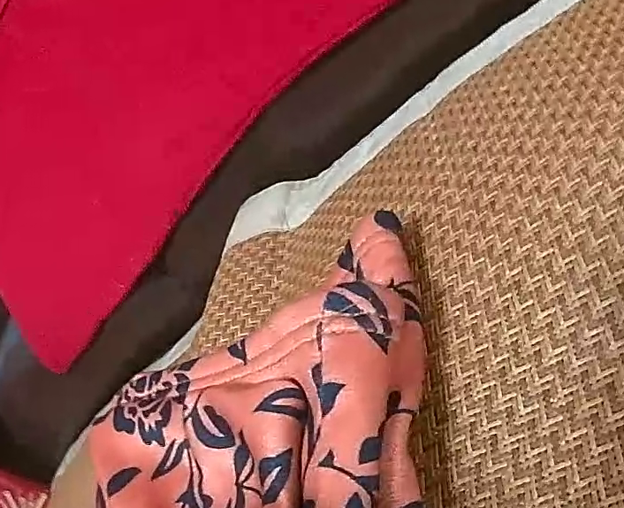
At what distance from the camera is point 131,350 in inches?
23.54

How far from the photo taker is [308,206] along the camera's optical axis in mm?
387

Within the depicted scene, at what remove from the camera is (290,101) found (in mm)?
398

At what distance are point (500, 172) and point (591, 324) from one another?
9.9 centimetres

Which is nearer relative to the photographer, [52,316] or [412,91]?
[412,91]

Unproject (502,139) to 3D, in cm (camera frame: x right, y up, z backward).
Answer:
(9.2, 6.0, -25.4)

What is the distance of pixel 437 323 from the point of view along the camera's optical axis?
0.224 m

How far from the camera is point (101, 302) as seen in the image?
22.52 inches

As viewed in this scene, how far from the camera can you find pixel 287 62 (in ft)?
1.269

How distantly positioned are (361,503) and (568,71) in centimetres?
22.3

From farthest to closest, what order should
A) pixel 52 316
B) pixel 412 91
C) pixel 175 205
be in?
pixel 52 316 → pixel 175 205 → pixel 412 91

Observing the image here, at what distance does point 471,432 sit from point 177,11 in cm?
38.4

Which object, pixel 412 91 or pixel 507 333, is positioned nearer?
pixel 507 333

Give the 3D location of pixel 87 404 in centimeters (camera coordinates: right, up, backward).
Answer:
(-30.9, -19.1, -67.6)

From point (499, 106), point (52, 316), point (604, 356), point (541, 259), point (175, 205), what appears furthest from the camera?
point (52, 316)

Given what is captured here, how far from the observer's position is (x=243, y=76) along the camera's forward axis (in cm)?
40.5

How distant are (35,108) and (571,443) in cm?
55.0

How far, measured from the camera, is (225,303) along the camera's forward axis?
373 millimetres

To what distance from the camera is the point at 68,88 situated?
1.556ft

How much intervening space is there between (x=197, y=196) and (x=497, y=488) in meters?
0.370

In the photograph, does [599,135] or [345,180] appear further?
[345,180]

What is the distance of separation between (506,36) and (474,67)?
0.030m

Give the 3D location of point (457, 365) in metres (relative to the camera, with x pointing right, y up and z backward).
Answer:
(0.056, -0.042, -0.202)
